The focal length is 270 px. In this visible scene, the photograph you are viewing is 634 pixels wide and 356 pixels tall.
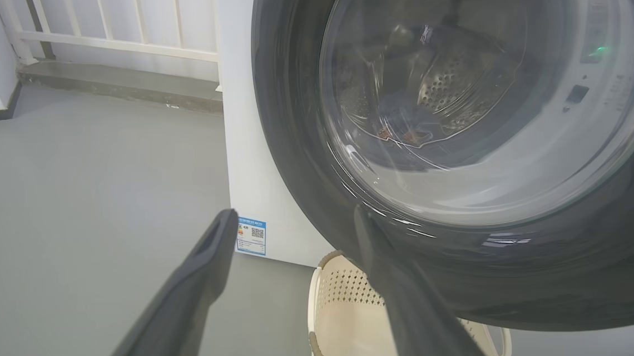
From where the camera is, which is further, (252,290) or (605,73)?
(252,290)

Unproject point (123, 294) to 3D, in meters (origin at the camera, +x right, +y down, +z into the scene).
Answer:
(-0.359, 0.217, 0.476)

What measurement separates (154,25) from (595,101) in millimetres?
1426

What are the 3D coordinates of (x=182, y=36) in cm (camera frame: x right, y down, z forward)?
(-58.4, -61.5, 115.3)

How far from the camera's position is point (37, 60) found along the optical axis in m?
1.203

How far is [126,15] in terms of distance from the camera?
3.639 feet

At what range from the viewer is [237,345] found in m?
0.457

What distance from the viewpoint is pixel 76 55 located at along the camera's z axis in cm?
125.2

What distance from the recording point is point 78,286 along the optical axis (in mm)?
471

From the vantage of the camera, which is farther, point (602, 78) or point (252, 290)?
point (252, 290)

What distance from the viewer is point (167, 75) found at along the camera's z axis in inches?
50.81

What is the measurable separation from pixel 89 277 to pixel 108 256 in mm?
56

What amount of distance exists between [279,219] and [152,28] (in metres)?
1.123

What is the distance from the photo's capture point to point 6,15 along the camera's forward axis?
3.380 feet

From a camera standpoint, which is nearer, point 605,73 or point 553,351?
point 605,73

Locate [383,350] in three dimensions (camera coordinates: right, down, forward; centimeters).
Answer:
(12.4, 32.3, 50.0)

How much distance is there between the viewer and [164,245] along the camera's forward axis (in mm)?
586

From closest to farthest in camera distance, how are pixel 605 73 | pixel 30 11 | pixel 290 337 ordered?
pixel 605 73 < pixel 290 337 < pixel 30 11

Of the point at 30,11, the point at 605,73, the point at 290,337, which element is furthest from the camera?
the point at 30,11

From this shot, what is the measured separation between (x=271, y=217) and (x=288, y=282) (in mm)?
149

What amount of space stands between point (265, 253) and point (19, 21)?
60.37 inches

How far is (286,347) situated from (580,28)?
0.634m

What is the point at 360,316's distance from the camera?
56.2 cm
